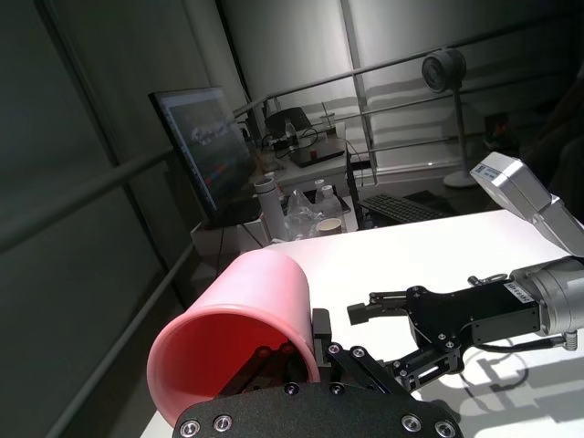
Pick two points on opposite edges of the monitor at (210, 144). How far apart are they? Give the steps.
Real size ≈ 36.5 cm
Opposite edges: (184, 90), (235, 195)
Size in the image = √((235 − 184)² + (195 − 90)²) = 117 px
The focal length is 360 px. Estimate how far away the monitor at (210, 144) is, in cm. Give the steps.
Distance from the camera = focal length × real size / size in the image = 360 × 36.5 / 117 = 112.3 cm
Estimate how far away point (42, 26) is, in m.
1.036
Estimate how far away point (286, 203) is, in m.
1.270
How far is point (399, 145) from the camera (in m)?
3.012
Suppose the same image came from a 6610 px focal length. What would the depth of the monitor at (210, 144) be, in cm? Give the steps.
Distance from the camera = focal length × real size / size in the image = 6610 × 36.5 / 117 = 2062.1 cm
